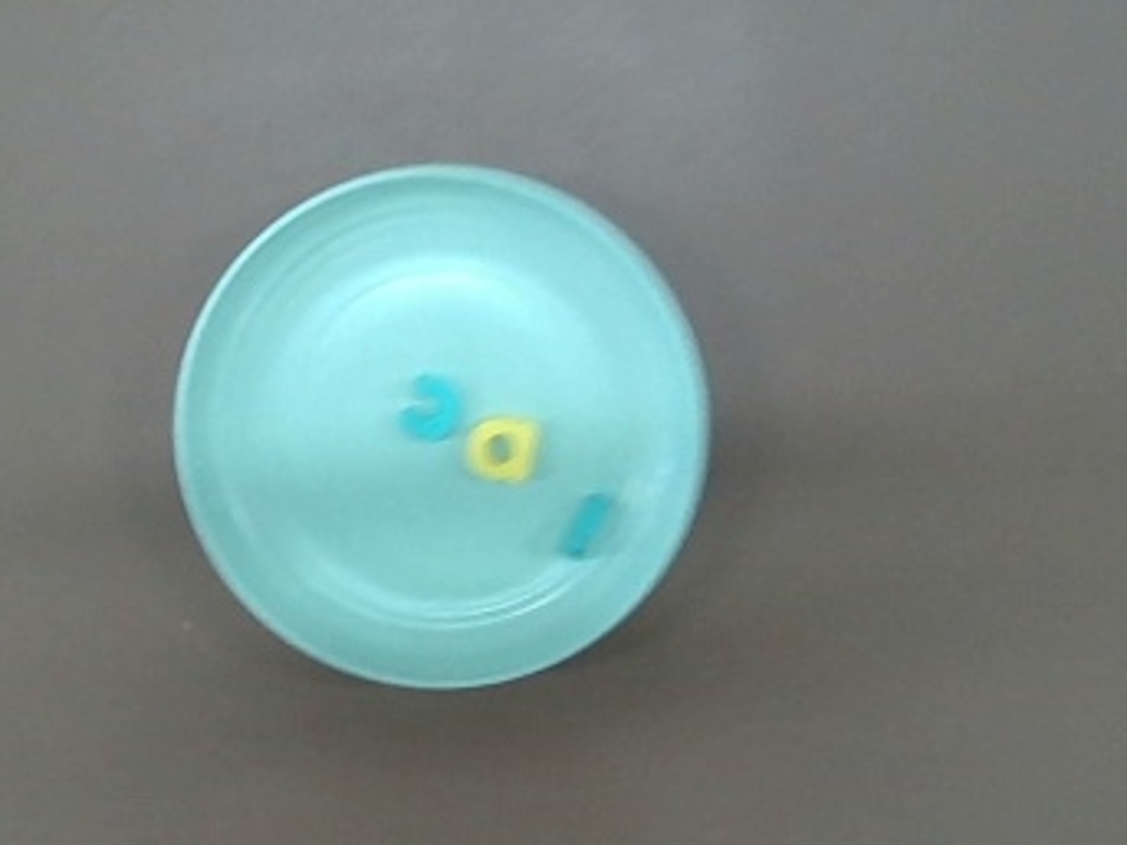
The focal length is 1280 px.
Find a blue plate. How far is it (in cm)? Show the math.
Location: (441, 396)
Edge pixels: (175, 425), (708, 425)
Apparent span = 708 - 175 = 533 px
Real span ~ 19.9 cm
Depth = focal length * real span / apparent span = 1280 * 19.9 / 533 = 47.8 cm
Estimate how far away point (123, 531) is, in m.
0.517
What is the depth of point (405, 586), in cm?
50.8
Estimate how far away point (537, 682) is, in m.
0.518
